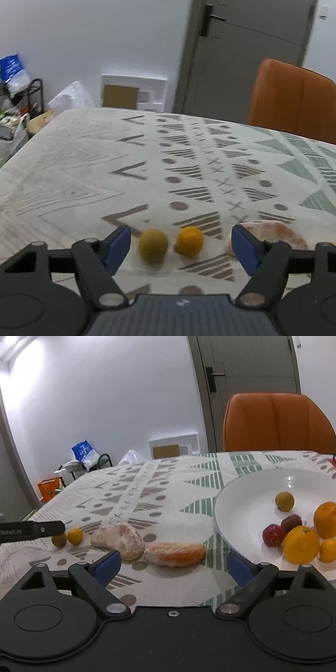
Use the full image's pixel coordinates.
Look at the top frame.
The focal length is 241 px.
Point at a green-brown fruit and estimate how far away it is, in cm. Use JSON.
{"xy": [153, 244], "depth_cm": 18.0}
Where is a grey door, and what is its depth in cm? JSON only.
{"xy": [253, 21], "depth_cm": 134.6}
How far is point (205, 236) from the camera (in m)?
0.217
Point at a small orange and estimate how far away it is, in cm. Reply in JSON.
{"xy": [190, 241], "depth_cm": 19.4}
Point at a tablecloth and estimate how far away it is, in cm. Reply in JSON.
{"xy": [62, 179], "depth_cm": 24.5}
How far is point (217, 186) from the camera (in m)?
0.283
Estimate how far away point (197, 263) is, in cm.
19.3
